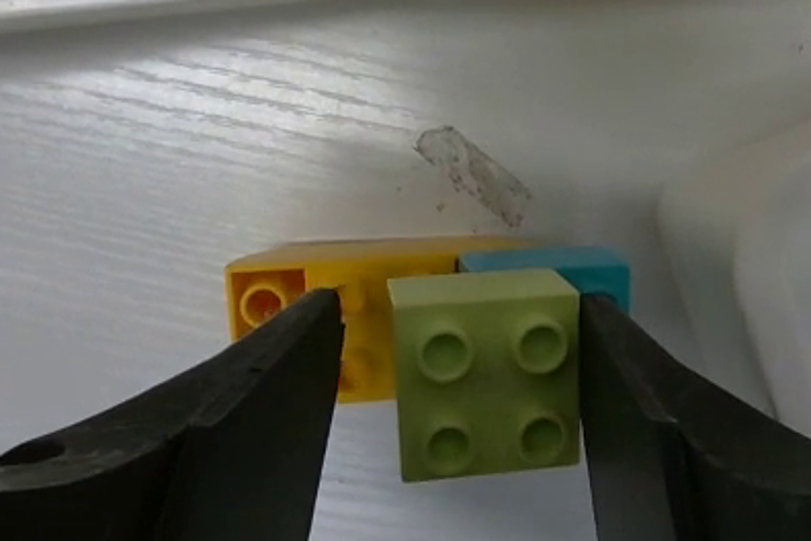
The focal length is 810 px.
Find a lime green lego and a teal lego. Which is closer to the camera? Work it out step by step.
Lime green lego: at (486, 373), depth ≈ 12.9 cm
Teal lego: at (601, 275), depth ≈ 15.5 cm
Depths: 12.9 < 15.5
Answer: lime green lego
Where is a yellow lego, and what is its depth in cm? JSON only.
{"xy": [361, 333], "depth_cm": 16.0}
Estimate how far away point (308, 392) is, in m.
0.123
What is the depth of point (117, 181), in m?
0.181
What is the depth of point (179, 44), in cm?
17.7
